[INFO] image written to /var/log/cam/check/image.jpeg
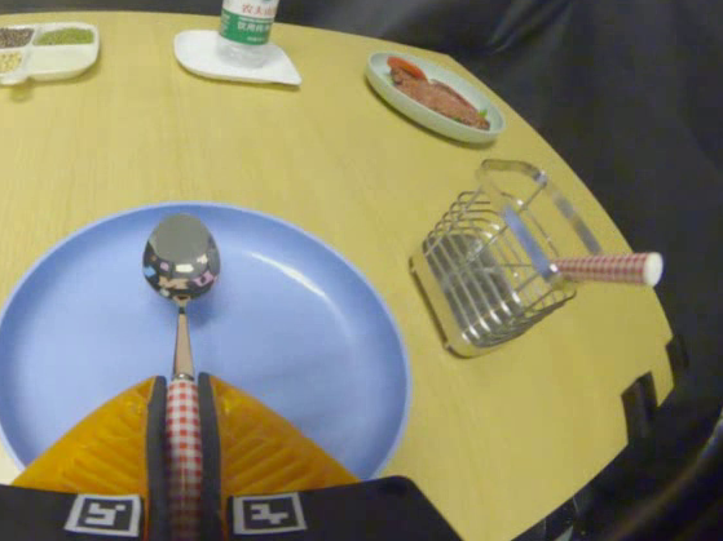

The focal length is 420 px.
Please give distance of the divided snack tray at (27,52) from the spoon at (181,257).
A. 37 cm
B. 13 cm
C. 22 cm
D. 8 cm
A

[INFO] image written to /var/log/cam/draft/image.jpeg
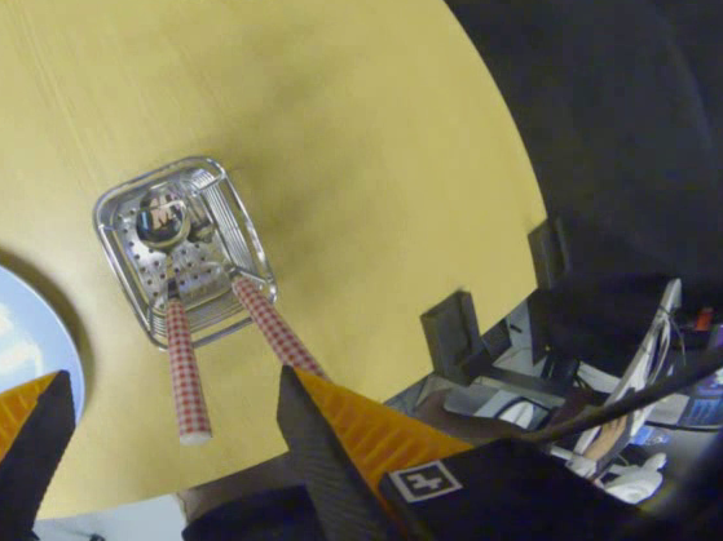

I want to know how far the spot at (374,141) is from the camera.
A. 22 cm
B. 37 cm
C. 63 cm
B

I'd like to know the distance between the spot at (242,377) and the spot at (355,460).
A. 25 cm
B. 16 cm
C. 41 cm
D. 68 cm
A

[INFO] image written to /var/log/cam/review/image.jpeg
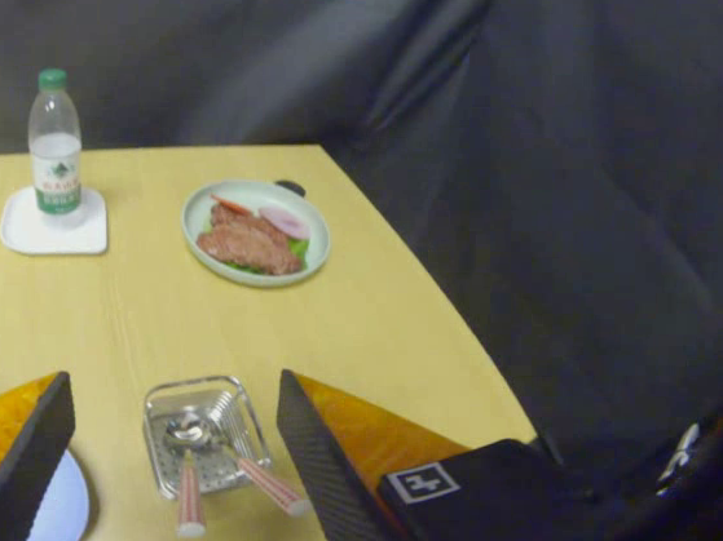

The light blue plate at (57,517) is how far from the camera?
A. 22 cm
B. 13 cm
A

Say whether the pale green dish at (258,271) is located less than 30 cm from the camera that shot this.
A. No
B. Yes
A

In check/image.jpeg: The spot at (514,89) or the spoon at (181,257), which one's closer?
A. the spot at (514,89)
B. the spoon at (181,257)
B

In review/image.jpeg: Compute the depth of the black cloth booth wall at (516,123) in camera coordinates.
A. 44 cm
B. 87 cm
B

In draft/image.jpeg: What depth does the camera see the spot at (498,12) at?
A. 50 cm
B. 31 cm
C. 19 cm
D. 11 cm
A

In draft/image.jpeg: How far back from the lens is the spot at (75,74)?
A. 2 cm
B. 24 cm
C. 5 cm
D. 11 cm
B

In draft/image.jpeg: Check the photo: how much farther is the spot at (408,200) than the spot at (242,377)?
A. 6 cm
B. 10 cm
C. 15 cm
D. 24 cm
A

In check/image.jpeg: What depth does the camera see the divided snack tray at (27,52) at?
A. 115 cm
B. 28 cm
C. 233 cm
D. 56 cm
B

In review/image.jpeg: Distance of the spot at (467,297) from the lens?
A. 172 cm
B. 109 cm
B

